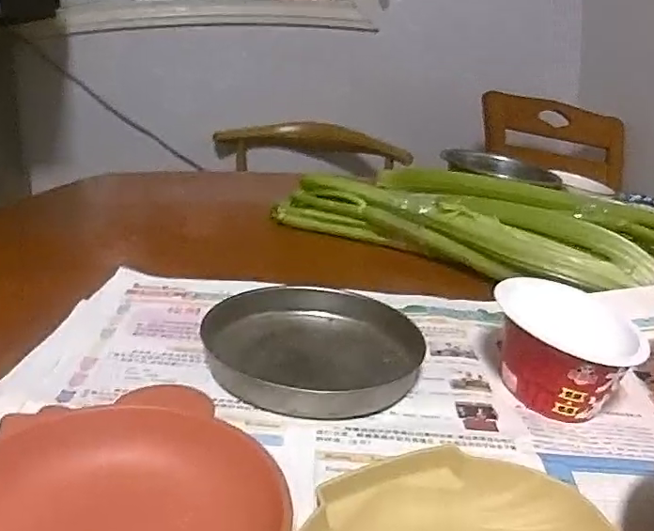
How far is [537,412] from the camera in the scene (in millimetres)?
334

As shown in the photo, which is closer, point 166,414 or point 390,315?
point 166,414

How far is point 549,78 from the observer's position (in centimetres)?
153.7

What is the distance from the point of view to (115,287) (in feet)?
1.433

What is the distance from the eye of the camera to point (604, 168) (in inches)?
54.80

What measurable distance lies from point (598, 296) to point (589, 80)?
1303mm

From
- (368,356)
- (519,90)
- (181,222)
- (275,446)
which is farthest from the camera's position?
(519,90)

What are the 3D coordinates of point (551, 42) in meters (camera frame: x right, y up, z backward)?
(0.672, 0.649, -1.498)

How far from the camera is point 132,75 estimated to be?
137.8 cm

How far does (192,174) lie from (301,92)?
74.1 cm

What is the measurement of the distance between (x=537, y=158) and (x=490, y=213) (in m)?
0.938

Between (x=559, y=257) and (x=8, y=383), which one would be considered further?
(x=559, y=257)

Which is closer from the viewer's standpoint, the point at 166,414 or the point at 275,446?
the point at 166,414

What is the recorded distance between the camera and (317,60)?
1.446m

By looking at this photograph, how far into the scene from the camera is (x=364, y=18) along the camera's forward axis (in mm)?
1424

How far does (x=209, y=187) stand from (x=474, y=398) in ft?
1.669

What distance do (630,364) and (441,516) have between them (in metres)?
0.154

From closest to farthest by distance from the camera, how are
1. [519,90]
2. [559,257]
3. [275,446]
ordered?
[275,446]
[559,257]
[519,90]

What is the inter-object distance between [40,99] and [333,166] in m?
0.777

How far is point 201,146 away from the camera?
147.5 cm

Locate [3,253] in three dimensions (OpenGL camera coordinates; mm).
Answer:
(-306, 21, -498)

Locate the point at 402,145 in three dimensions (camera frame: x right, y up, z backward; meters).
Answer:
(0.215, 0.327, -1.555)

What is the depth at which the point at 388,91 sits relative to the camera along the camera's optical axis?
1500 millimetres
